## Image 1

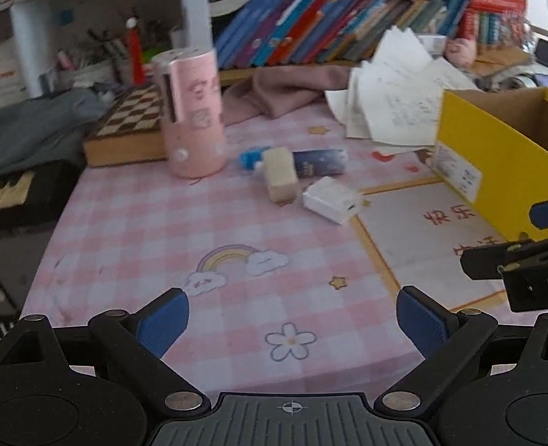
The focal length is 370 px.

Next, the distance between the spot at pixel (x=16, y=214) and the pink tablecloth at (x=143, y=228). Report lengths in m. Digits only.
0.246

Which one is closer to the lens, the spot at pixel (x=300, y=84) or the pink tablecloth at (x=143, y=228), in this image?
pink tablecloth at (x=143, y=228)

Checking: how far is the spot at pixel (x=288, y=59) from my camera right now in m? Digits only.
0.779

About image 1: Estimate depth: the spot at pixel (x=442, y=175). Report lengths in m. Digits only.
0.461

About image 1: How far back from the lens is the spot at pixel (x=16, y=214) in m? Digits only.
0.468

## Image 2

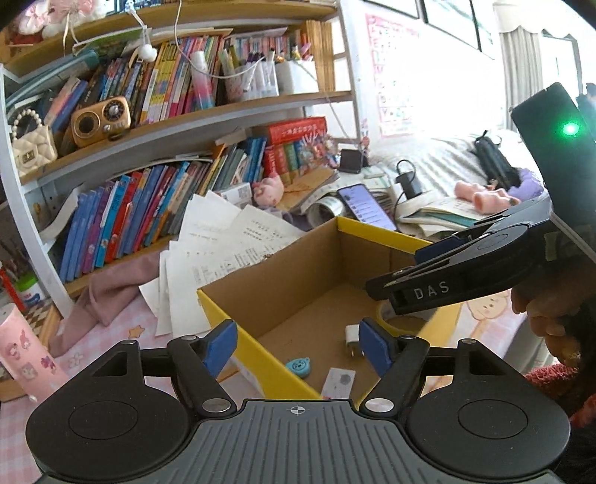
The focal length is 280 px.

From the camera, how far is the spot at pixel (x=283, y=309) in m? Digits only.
0.402

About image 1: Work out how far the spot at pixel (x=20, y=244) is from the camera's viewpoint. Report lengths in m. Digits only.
0.943

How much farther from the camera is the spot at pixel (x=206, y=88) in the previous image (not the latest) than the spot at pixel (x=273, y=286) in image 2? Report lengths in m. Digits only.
0.060

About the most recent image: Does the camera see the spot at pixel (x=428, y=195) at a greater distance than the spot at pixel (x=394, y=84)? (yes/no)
no

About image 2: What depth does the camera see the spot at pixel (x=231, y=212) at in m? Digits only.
0.664

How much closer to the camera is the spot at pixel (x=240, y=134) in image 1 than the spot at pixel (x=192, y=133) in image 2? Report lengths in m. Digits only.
0.133

